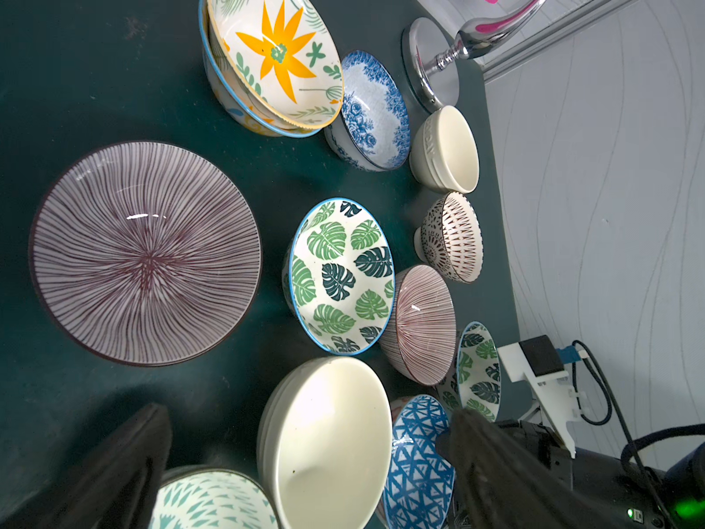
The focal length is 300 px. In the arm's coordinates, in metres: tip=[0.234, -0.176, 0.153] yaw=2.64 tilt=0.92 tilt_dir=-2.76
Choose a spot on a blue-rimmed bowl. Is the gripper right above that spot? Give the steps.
Blue-rimmed bowl: pixel (369, 136)
Where the gripper would land: (178, 369)
Offset right in the image ≈ 0.178 m
Offset up in the image ≈ 0.218 m
Image right, in the arm's axes = (cos(yaw), sin(yaw)) = (cos(2.64), sin(2.64)) = (-0.877, 0.481)
Image up, in the arm's axes = (-sin(yaw), cos(yaw)) = (-0.481, -0.877)
Move = offset right × image right + offset up × image up = 0.178 × (-0.877, 0.481) + 0.218 × (-0.481, -0.877) = (-0.261, -0.106) m
Goal = tip + move = (0.234, -0.176) + (-0.261, -0.106) = (-0.027, -0.282) m
Length of the move = √((-0.261)² + (-0.106)²) = 0.282 m
Lined up (within 0.02 m)? 0.282 ≥ 0.02, so no
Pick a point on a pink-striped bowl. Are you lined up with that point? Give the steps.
Pink-striped bowl: pixel (418, 337)
Where the gripper would land: (178, 369)
Offset right in the image ≈ 0.260 m
Offset up in the image ≈ 0.011 m
Image right, in the arm's axes = (cos(yaw), sin(yaw)) = (cos(2.64), sin(2.64)) = (-0.877, 0.481)
Image up, in the arm's axes = (-sin(yaw), cos(yaw)) = (-0.481, -0.877)
Move = offset right × image right + offset up × image up = 0.260 × (-0.877, 0.481) + 0.011 × (-0.481, -0.877) = (-0.233, 0.115) m
Goal = tip + move = (0.234, -0.176) + (-0.233, 0.115) = (0.001, -0.061) m
Length of the move = √((-0.233)² + 0.115²) = 0.260 m
Lined up (within 0.02 m)? 0.260 ≥ 0.02, so no
